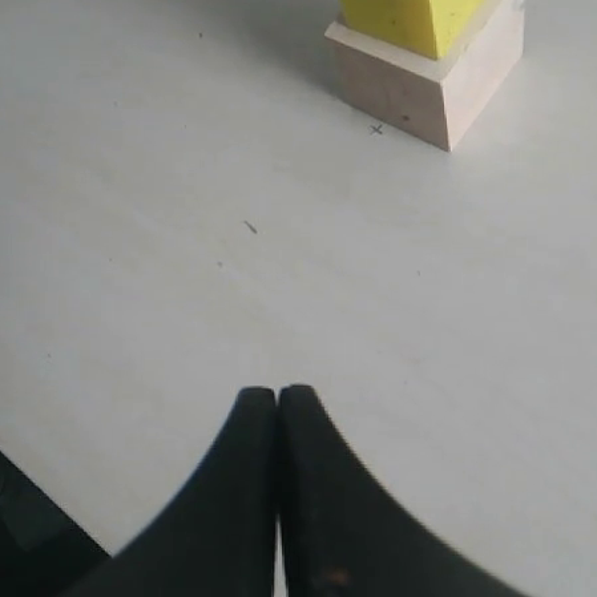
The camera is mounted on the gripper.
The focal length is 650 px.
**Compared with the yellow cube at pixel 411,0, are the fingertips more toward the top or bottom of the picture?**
bottom

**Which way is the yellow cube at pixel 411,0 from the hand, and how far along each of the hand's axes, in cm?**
7.0 cm to the right, 7.8 cm up and 24.0 cm forward

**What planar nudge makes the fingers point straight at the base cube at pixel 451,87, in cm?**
10.1 cm to the right and 3.4 cm up

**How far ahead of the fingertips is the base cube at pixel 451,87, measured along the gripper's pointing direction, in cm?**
26.8 cm

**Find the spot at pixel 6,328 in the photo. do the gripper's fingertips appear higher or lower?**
lower

